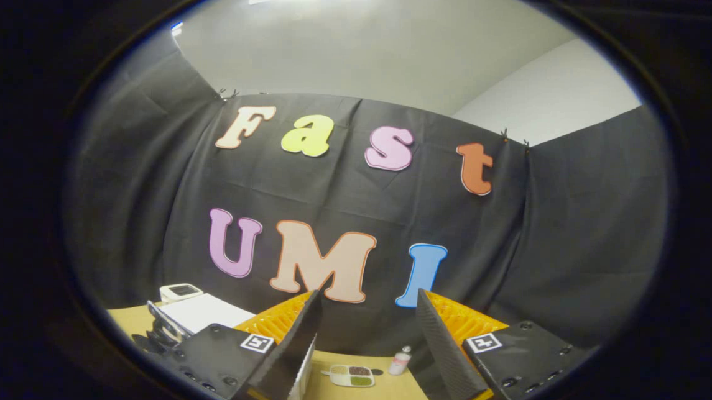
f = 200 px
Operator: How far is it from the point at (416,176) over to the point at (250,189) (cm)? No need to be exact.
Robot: roughly 70 centimeters
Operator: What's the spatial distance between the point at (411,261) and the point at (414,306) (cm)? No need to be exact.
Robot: roughly 22 centimeters
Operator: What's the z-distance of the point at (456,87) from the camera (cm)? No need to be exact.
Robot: roughly 181 centimeters
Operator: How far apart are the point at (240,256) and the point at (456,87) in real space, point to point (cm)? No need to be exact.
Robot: roughly 271 centimeters
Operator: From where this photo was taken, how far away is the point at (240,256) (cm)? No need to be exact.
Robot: roughly 69 centimeters
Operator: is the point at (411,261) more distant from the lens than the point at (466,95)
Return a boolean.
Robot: false
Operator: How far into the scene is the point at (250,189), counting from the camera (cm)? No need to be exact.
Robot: roughly 76 centimeters
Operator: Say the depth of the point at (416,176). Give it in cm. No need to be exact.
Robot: roughly 79 centimeters
